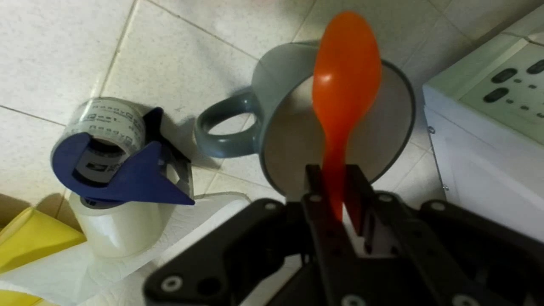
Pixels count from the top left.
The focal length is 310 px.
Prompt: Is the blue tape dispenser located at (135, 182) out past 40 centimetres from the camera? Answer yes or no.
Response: no

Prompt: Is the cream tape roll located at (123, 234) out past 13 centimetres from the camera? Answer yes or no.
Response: yes

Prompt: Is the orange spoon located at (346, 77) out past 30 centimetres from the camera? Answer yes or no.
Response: no

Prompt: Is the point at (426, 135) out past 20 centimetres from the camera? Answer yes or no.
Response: yes

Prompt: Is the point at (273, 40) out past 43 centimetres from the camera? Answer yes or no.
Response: no

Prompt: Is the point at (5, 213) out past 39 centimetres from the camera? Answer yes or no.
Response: no

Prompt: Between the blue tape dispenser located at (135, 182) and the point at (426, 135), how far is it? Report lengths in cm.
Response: 29.7

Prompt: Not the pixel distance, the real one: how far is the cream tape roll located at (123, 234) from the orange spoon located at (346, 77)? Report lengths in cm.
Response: 19.4

